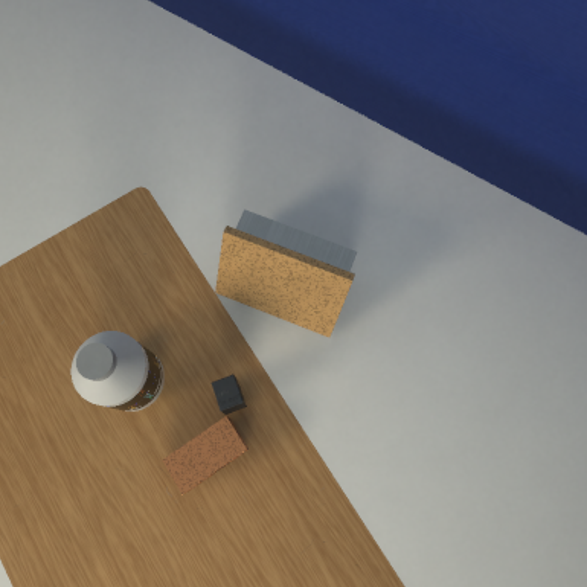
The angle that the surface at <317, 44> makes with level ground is 90 deg.
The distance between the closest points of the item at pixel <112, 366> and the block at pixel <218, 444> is 2 inches.
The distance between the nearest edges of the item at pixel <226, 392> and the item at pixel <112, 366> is 2 inches.
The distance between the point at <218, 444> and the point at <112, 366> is 5 inches.
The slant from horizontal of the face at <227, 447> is 1 deg.
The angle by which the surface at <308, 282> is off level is 65 deg.
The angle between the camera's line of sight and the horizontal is 76 deg.
